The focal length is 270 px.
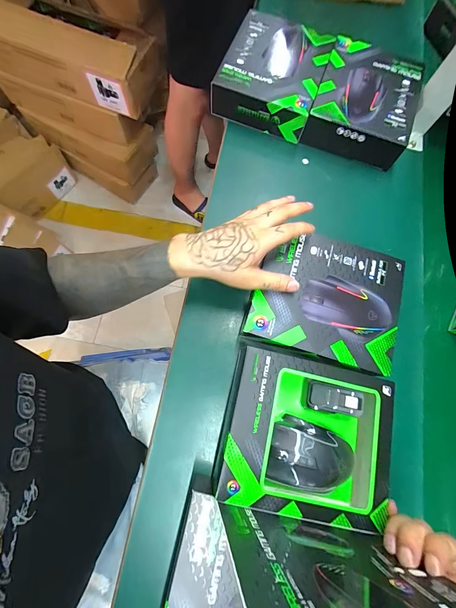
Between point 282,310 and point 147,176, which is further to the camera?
point 147,176

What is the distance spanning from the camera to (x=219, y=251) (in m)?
0.29

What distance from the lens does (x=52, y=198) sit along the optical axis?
1.14 meters

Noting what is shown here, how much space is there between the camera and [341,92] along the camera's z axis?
0.42 m

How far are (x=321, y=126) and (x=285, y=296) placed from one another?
29.2 centimetres

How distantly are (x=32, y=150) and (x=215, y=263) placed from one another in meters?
1.20

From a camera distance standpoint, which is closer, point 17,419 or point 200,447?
point 17,419

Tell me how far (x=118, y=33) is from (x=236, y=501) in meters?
1.10

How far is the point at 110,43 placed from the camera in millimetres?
759

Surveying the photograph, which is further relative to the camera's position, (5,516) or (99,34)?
(99,34)

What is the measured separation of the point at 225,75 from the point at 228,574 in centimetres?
63.6

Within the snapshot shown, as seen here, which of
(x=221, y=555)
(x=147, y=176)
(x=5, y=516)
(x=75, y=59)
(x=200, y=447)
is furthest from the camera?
(x=147, y=176)

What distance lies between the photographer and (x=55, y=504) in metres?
0.24

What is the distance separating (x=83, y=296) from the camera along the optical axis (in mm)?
329

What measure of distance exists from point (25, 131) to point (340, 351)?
4.436ft

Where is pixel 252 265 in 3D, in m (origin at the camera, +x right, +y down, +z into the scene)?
(0.028, -0.044, 0.310)

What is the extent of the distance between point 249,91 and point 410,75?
265 millimetres

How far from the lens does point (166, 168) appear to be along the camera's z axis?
1.23 metres

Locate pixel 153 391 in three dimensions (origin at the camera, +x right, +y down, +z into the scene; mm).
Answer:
(-131, 154, 474)

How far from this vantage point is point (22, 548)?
0.679 ft

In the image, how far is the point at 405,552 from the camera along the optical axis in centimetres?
23.2

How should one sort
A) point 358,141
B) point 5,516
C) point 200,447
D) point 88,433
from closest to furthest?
point 5,516 → point 88,433 → point 200,447 → point 358,141

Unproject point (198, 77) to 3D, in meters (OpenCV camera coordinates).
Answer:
(-0.098, -0.761, 0.908)
